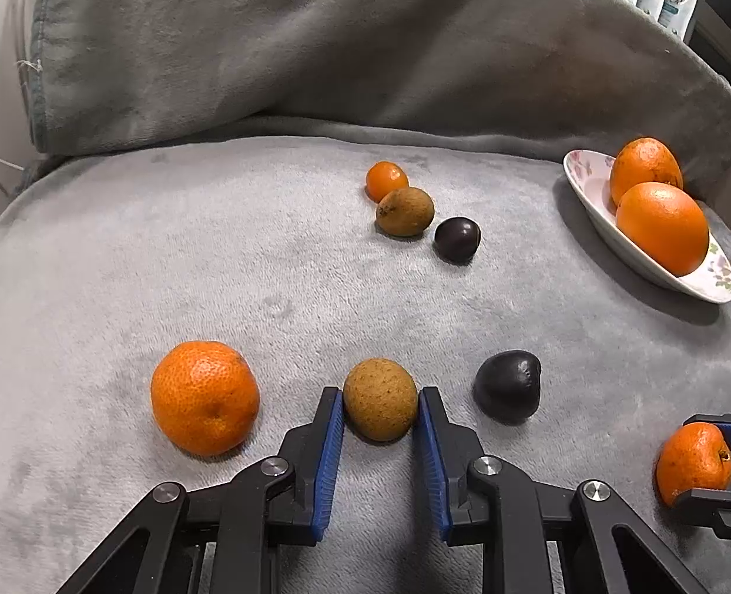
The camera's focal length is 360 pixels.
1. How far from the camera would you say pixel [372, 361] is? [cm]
12.0 cm
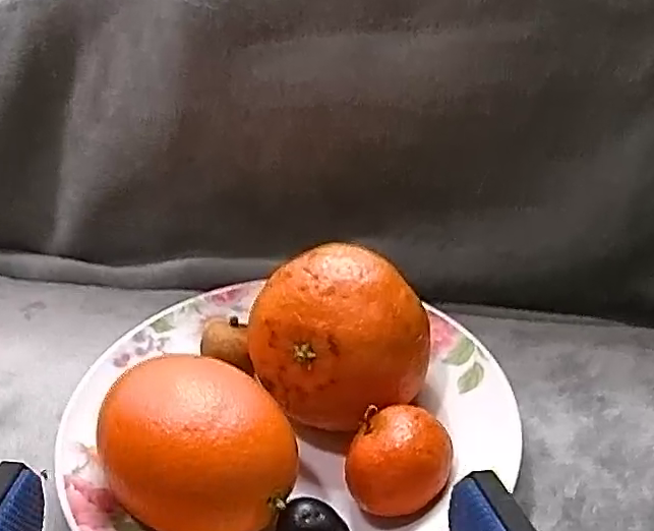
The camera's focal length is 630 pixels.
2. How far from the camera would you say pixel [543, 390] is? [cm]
27.6 cm
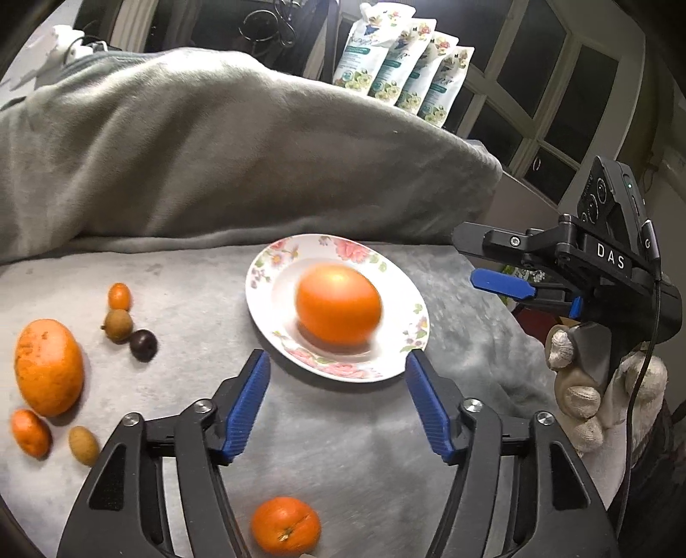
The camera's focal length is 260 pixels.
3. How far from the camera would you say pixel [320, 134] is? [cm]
24.3 cm
